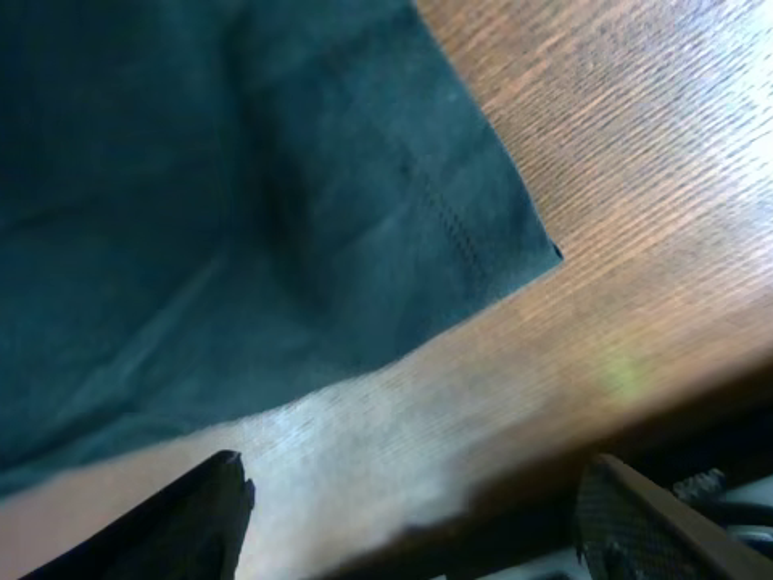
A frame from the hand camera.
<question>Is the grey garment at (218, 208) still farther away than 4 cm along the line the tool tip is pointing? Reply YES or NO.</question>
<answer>YES</answer>
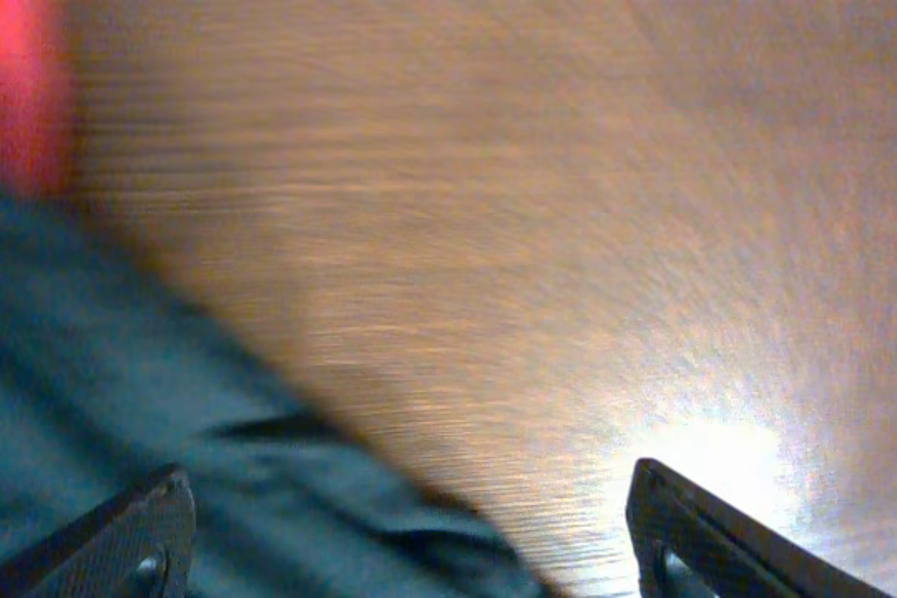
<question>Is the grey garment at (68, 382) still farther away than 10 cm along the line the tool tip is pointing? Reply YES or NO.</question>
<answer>NO</answer>
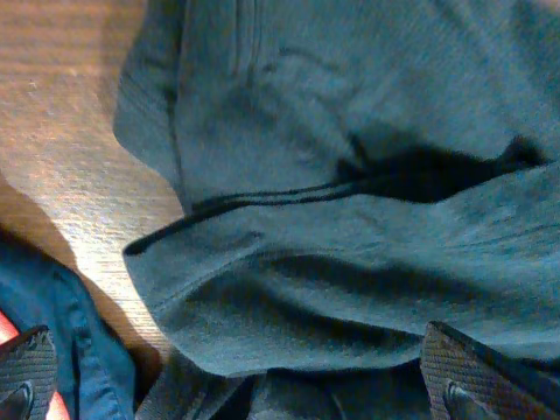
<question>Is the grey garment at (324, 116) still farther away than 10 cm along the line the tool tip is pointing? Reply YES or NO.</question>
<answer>NO</answer>
